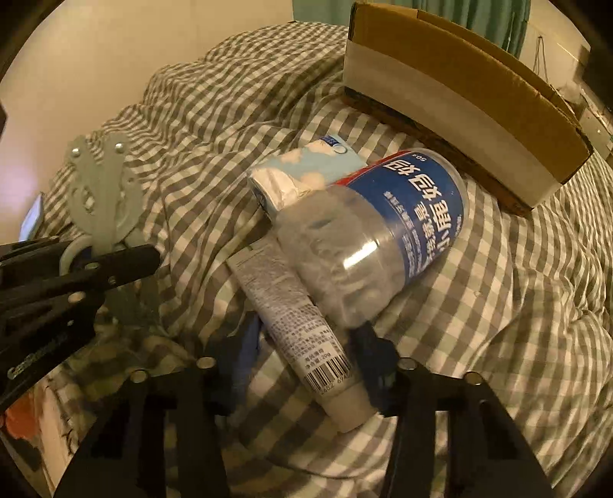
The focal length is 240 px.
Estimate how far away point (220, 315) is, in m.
0.128
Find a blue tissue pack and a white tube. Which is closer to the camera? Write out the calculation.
Blue tissue pack: pixel (306, 172), depth ≈ 13.6 cm
White tube: pixel (295, 306), depth ≈ 10.7 cm
Depths: 10.7 < 13.6
Closer to the camera: white tube
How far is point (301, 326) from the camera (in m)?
0.101
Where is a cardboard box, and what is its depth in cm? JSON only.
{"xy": [459, 84], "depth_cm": 10.6}
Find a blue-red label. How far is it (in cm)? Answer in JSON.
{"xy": [421, 198], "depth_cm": 8.9}
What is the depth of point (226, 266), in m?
0.140
